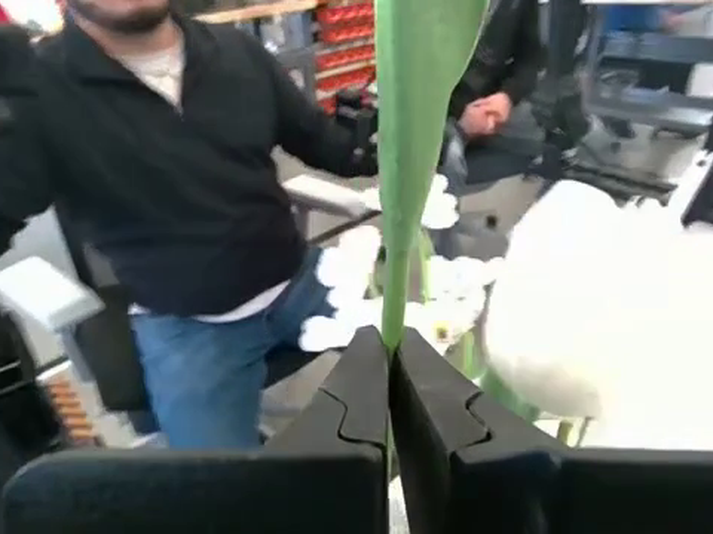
Q1. Determine whether the point at <6, 395> is positioned at a distance of less than 60 centimeters from the camera. True or false?
A1. True.

Q2. Please tell me the depth of the point at <159, 505> as seen from the camera. Use cm. Number only.
A2. 3.5

Q3. The point at <476, 427> — depth? Use cm. Number only.
A3. 6.3

Q4. Which would the camera see as farther away: the point at <660, 106> or the point at <484, 95>?
A4. point at <660, 106>

Q5. Depth reading at the point at <80, 187>? Use cm. Number only.
A5. 61.8

Q6. Let me check the distance from the point at <660, 106> to the point at <6, 395>. Use cm. Number only.
A6. 310.1

